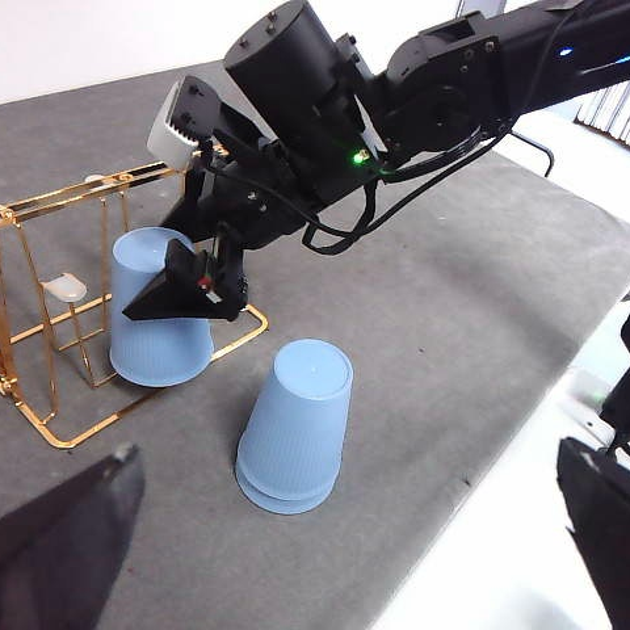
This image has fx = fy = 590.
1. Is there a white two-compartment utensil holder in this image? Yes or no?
No
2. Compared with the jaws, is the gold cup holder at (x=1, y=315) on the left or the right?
Left
